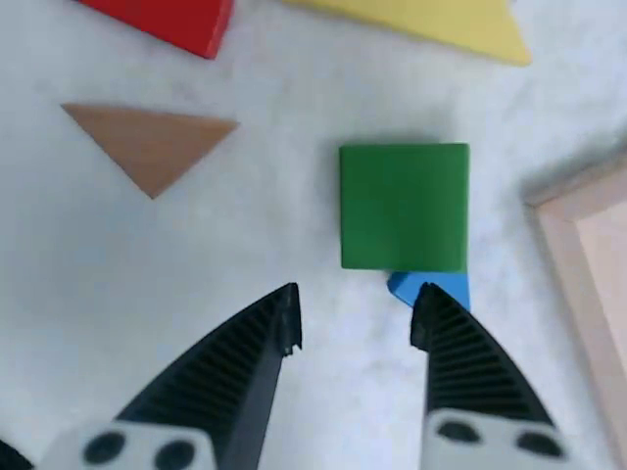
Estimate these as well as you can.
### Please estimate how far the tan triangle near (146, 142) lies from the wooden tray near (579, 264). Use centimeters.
About 14.1 centimeters

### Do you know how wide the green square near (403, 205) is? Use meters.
About 0.035 meters

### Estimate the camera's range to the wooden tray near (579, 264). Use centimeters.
About 14.7 centimeters

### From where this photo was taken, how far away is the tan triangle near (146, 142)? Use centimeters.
About 12.3 centimeters

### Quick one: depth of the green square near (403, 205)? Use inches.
About 4.9 inches

